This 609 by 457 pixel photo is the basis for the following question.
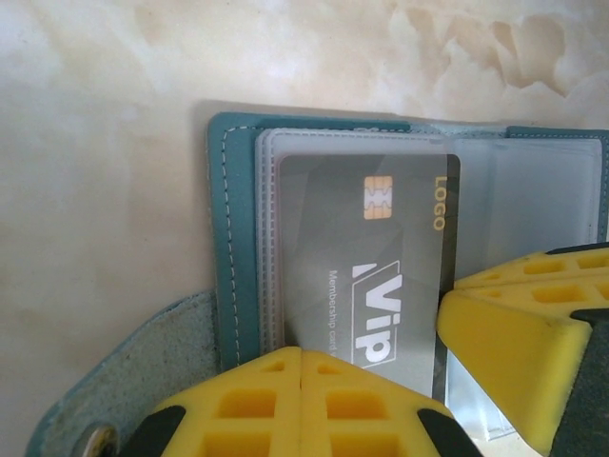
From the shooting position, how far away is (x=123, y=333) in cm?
8.2

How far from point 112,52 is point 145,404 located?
0.07m

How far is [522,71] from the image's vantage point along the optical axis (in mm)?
131

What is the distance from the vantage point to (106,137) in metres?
0.08

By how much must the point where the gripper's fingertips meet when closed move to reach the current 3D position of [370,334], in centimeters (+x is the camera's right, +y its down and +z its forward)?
(1.9, -0.7, 0.7)

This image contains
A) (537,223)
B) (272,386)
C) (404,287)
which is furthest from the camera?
(537,223)

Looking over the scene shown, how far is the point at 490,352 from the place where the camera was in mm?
94

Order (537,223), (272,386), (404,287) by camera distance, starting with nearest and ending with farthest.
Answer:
(272,386)
(404,287)
(537,223)

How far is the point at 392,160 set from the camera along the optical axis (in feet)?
0.32

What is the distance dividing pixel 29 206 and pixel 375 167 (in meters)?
0.08

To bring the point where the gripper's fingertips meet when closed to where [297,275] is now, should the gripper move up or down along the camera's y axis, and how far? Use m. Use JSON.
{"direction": "up", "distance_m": 0.024}

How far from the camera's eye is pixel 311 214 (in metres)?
0.09

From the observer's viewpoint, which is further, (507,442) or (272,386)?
(507,442)

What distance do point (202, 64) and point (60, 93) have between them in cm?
3.0

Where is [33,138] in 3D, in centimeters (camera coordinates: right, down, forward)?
(-5.2, -1.8, 7.2)

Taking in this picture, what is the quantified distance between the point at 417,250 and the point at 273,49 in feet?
0.21

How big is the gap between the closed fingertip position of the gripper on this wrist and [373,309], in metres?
0.03

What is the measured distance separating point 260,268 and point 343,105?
0.05 m

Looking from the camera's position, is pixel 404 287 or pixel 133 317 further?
pixel 404 287

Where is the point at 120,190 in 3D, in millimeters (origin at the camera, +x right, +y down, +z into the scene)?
(-38, -9, 80)

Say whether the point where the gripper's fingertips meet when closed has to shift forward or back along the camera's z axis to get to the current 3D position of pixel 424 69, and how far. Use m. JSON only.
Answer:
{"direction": "forward", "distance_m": 0.018}

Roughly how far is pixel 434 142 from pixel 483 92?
38 millimetres

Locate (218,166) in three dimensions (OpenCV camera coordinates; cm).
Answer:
(-1.8, -1.4, 8.3)

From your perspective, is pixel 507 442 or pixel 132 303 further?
pixel 507 442

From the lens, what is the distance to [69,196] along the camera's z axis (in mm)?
76

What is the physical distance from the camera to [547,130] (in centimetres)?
13.4

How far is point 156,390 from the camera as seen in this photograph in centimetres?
7.4
